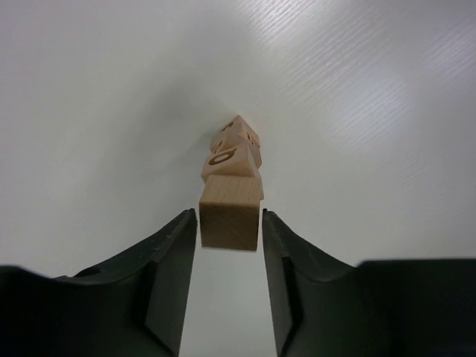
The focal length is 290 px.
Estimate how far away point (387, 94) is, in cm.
26.4
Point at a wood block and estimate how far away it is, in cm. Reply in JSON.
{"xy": [228, 204], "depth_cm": 13.9}
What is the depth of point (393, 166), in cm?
29.6
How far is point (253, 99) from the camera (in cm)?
26.7
